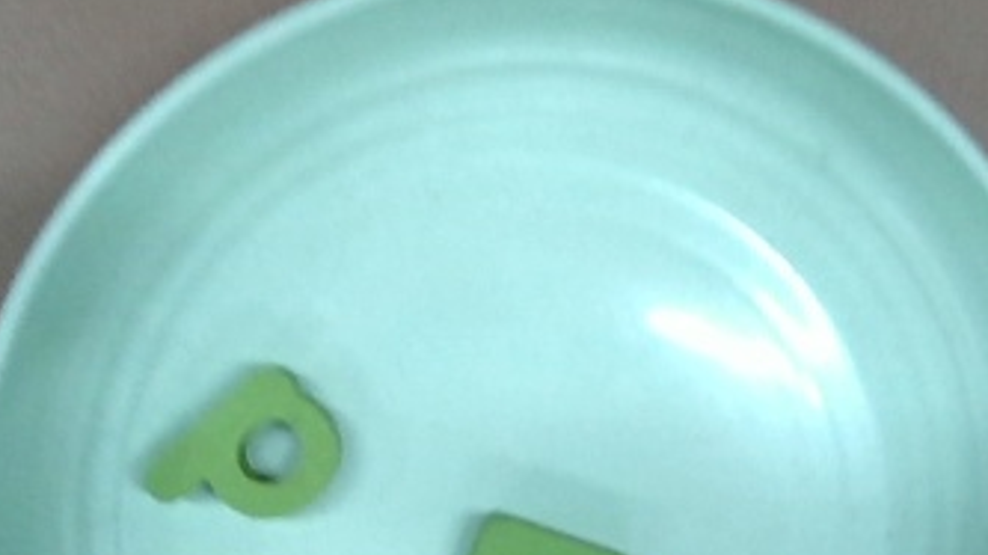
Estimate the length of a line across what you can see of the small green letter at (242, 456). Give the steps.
True size ≈ 2.3 cm
Endpoints: (206, 416), (293, 513)
Apparent size = √((293 - 206)² + (513 - 416)²) = 130 px
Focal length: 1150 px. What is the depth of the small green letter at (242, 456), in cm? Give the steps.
Distance from the camera = focal length × true size / apparent size = 1150 × 2.3 / 130 = 20.3 cm
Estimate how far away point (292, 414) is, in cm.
20.4
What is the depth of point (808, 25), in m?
0.187
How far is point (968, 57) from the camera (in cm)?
21.6
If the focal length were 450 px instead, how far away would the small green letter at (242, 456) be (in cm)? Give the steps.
Distance from the camera = focal length × true size / apparent size = 450 × 2.3 / 130 = 8.0 cm
